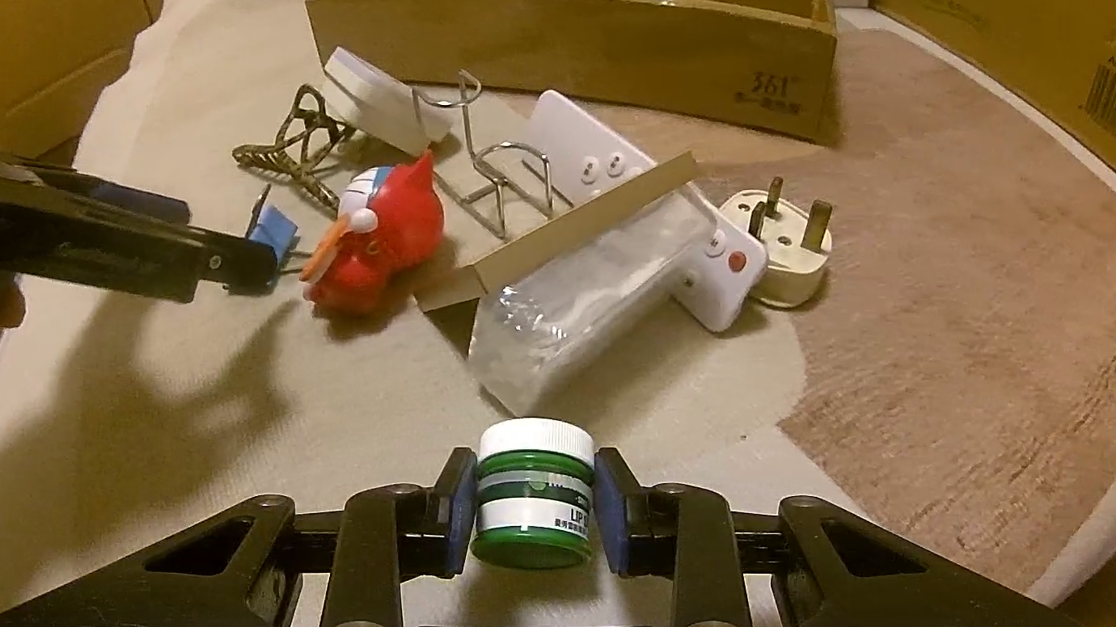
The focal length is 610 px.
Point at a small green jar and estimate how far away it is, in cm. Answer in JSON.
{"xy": [534, 464], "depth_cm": 12.2}
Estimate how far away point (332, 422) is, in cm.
20.7
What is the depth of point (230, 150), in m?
0.346
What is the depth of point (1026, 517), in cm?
15.0
